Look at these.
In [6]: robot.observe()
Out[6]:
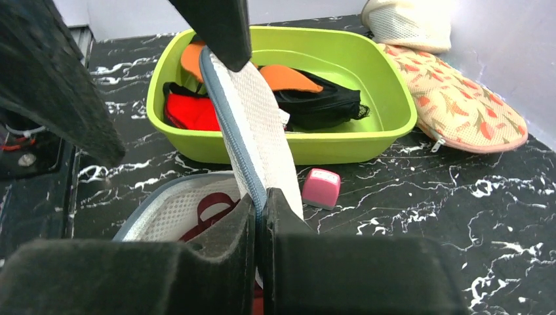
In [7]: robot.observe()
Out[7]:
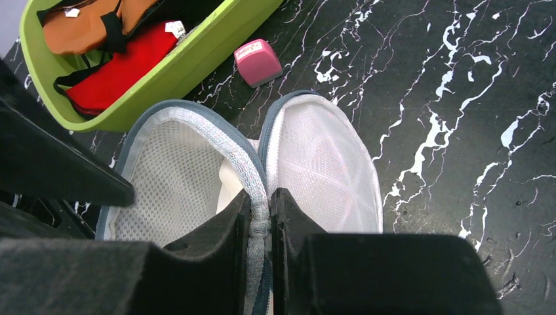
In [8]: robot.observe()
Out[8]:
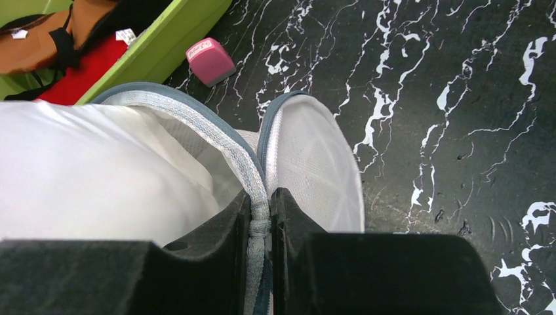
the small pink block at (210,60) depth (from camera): 12.4 inches
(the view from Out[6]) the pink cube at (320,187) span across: 1.6 inches
